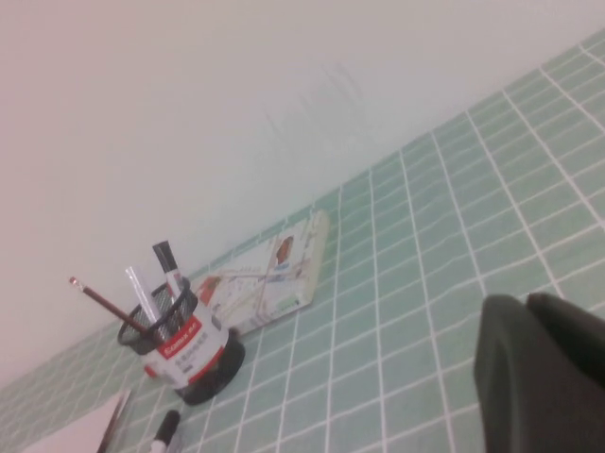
Operator: Depth reading at the surface at <510, 156>? Round it.
Robot: Looks like 60 centimetres.
Operator: Measure the straight-line distance from the surface at <365, 43> to the surface at <510, 156>. Round it.
Robot: I get 27 centimetres.
Operator: How far away does the surface at <455, 389> sit from the point where this was shot? Round it.
Robot: I'd estimate 40 centimetres.
Operator: Compare the depth of the surface at <48, 14> and the surface at <131, 419>; which is closer to the camera?
Robot: The closer one is the surface at <131, 419>.
Operator: What's the distance to the surface at <253, 29> from the camera position? Round it.
Robot: The surface at <253, 29> sits about 77 centimetres away.
Operator: Camera distance of the surface at <181, 279>? Round it.
Robot: Close to 60 centimetres.
Operator: How long would a straight line from the surface at <253, 29> to the surface at <48, 14> be? Round it.
Robot: My estimate is 28 centimetres.
